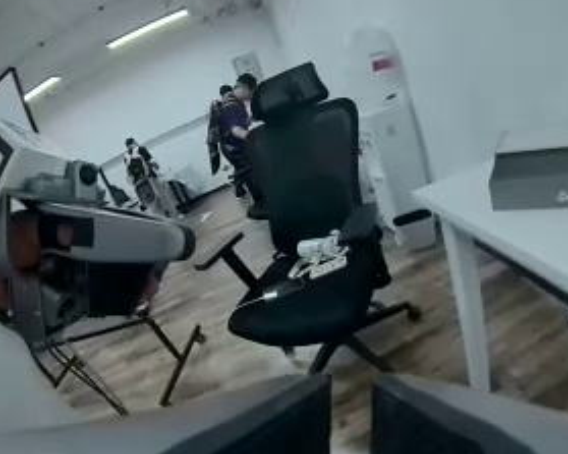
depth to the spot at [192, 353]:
170.9 centimeters
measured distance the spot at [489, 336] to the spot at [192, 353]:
152.8 centimeters
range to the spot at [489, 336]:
96.2 centimeters
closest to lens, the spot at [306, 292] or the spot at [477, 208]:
The spot at [477, 208]
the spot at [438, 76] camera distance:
119.2 centimeters
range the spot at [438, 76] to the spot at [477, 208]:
104.1 centimeters
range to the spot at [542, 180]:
36.0 centimeters
